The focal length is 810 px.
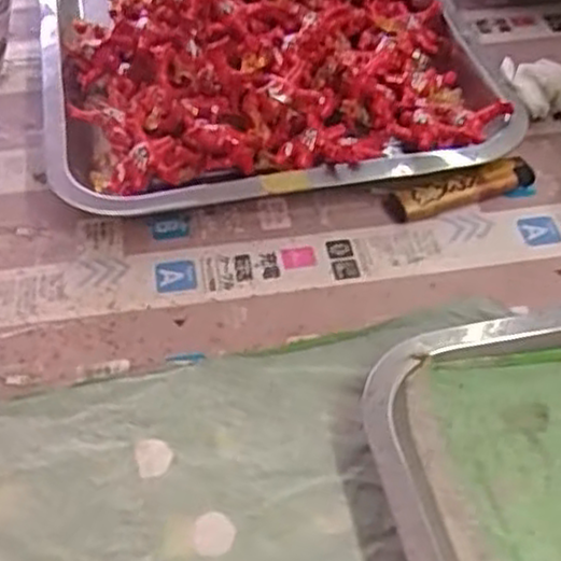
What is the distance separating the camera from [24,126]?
48.8cm

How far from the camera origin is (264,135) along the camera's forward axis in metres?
0.430

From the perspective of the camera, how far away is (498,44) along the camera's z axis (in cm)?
54.6

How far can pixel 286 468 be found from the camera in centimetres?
33.0

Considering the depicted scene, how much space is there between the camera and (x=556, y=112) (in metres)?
0.478

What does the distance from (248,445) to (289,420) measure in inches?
0.82

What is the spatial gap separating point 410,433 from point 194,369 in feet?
0.328

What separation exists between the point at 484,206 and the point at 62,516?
0.857 ft

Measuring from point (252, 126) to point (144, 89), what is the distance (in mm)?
78

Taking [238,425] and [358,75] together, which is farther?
[358,75]

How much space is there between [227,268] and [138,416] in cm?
9.5

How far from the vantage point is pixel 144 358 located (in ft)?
1.213

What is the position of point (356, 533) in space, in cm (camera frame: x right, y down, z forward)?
(3.0, 9.9, 31.2)

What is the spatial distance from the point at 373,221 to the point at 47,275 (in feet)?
0.555

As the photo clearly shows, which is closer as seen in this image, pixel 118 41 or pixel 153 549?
pixel 153 549

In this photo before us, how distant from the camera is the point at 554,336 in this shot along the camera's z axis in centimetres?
34.9

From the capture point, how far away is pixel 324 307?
1.274 feet

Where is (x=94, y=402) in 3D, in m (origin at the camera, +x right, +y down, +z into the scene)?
(-0.081, 0.053, 0.351)

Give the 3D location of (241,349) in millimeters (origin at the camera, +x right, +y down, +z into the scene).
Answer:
(-18, 32, 371)

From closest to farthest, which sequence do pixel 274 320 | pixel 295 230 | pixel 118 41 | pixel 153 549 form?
1. pixel 153 549
2. pixel 274 320
3. pixel 295 230
4. pixel 118 41

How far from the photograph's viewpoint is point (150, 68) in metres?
0.475

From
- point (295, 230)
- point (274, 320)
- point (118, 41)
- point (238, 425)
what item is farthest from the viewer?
point (118, 41)

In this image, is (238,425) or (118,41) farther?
(118,41)
